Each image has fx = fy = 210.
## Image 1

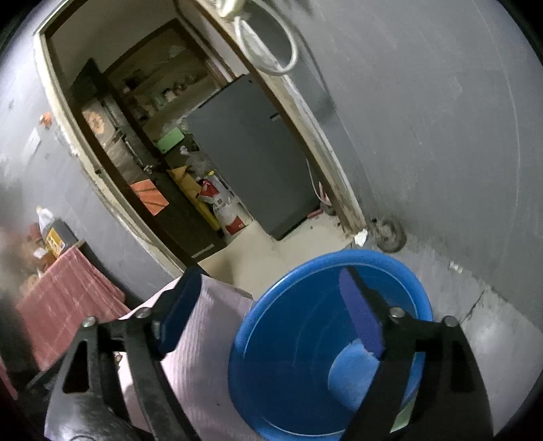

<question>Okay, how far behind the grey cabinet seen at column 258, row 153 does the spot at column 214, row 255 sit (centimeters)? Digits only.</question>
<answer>57.2</answer>
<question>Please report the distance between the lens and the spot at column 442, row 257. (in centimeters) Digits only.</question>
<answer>51.7</answer>
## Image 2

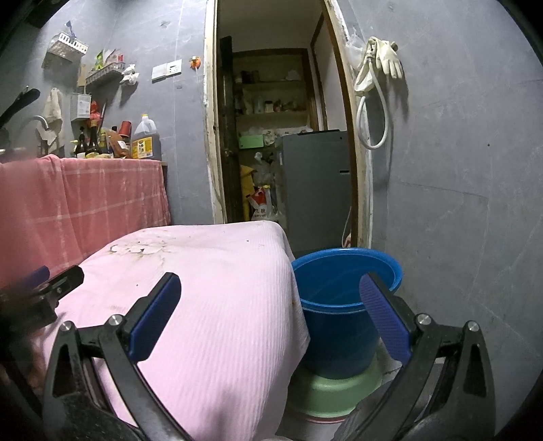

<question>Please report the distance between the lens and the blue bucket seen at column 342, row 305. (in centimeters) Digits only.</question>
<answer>30.0</answer>
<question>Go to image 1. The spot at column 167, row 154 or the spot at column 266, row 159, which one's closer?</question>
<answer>spot at column 266, row 159</answer>
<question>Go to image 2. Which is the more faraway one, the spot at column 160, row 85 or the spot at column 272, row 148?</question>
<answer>spot at column 272, row 148</answer>
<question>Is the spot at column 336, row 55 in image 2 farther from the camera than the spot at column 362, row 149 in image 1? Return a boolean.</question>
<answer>True</answer>
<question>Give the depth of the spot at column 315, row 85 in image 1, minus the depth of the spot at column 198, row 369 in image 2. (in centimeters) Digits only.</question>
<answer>46.3</answer>
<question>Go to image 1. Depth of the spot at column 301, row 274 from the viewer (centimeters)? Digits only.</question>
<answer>31.5</answer>
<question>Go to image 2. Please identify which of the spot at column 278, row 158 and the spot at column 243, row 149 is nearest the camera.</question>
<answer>spot at column 278, row 158</answer>
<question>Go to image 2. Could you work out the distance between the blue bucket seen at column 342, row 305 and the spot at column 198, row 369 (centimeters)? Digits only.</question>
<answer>24.6</answer>
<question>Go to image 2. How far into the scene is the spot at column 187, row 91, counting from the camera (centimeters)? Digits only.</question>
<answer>81.7</answer>
